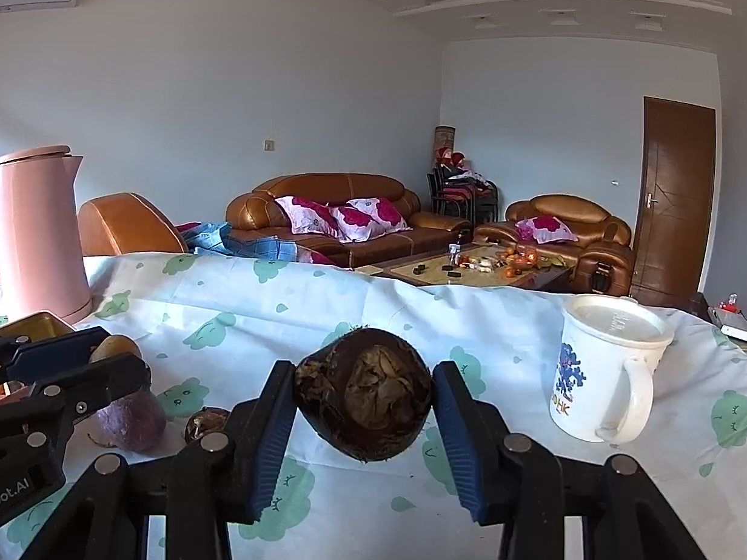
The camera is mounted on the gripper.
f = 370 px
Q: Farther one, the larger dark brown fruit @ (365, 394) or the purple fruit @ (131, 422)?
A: the purple fruit
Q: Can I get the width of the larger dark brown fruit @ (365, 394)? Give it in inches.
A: 1.6 in
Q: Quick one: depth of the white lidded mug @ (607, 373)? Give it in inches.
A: 8.3 in
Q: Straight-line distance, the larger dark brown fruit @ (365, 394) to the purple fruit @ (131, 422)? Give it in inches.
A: 7.2 in
